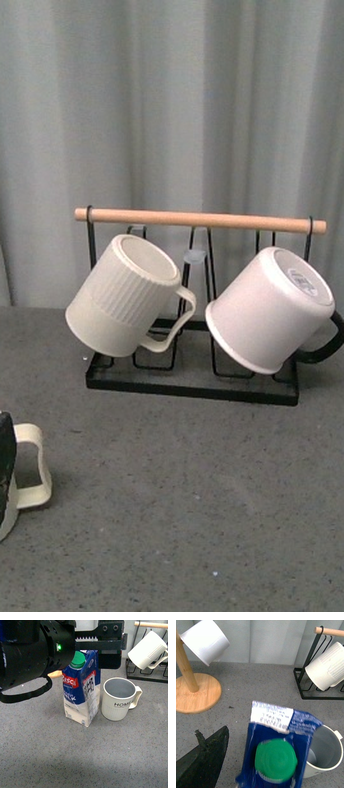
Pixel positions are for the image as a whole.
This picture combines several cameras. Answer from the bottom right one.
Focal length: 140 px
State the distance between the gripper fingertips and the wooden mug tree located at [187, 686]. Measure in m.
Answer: 0.352 metres.
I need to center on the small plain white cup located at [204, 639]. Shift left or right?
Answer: Left.
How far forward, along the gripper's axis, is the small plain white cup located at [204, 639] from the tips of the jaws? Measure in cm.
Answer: 20.3 centimetres.
